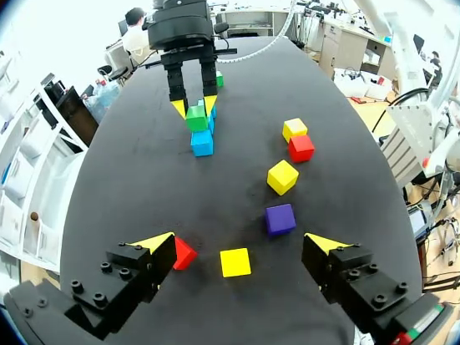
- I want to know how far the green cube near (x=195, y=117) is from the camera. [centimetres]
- 24.8cm
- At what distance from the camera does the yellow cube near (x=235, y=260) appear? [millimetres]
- 174mm
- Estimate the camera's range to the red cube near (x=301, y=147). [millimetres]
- 247mm
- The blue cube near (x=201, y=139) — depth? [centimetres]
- 26.7cm
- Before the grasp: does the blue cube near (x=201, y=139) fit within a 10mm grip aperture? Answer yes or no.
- no
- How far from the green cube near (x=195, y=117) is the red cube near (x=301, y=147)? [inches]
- 6.4in
